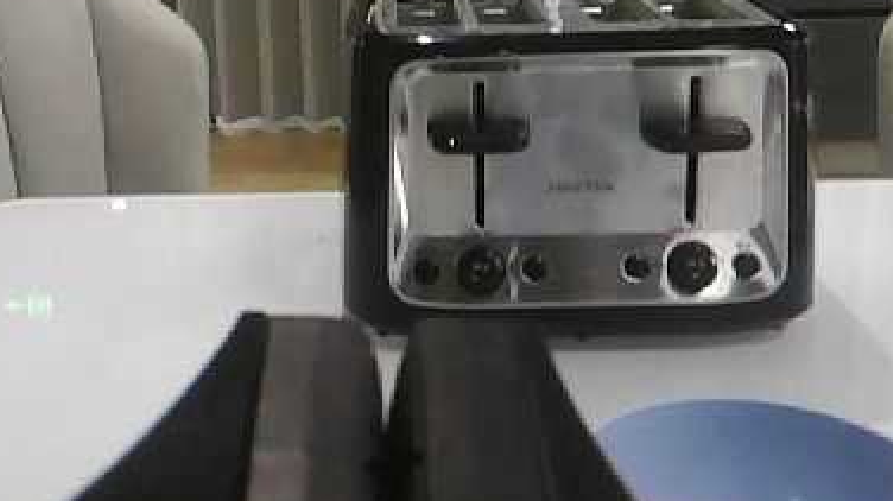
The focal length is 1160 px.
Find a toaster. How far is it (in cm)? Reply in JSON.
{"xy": [583, 153], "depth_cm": 63.6}
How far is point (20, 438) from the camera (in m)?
0.567
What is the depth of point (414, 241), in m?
0.646
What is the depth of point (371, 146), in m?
0.628
